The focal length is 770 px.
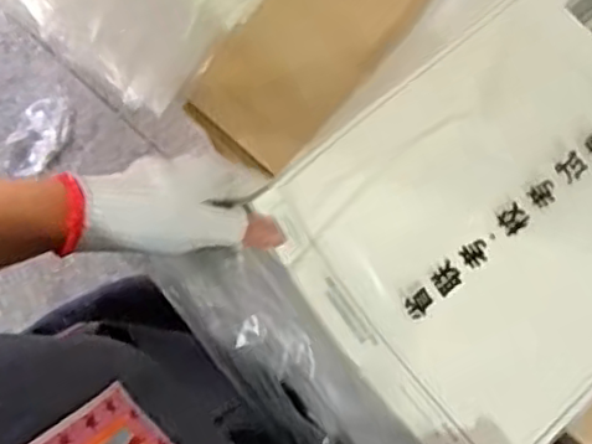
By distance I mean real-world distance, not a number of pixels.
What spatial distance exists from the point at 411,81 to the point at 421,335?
0.630ft

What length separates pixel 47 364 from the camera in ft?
1.072

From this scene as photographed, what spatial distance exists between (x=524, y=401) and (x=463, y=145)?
189mm

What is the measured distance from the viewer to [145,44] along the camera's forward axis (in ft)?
1.651

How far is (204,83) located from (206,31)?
0.211 feet

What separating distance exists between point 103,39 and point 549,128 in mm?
337

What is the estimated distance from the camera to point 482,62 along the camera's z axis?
1.964ft

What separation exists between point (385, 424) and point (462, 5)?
33.8 cm

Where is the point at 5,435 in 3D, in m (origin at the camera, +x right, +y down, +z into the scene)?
(-0.098, 0.072, 0.286)

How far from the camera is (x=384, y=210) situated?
564 millimetres

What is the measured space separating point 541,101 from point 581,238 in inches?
4.45

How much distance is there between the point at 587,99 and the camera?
1.929ft

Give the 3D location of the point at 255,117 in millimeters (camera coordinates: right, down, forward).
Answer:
(-32, -87, 637)

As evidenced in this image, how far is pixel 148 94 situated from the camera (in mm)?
574

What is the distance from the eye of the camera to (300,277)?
21.26 inches

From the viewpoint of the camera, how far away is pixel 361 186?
561mm

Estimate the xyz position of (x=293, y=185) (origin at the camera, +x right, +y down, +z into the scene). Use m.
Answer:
(-0.001, -0.026, 0.536)

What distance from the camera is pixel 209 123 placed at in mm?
631
